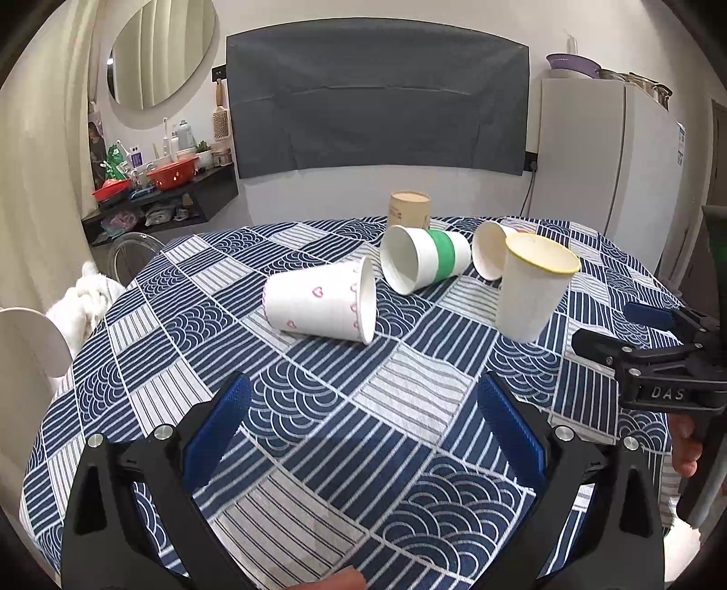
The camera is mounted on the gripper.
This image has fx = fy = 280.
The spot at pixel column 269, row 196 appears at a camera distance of 99.3 cm.
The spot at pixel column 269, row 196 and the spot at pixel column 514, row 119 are 103.6 cm apart.
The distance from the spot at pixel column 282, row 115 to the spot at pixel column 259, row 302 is 84.6 cm.
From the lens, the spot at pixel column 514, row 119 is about 82.3 cm away.
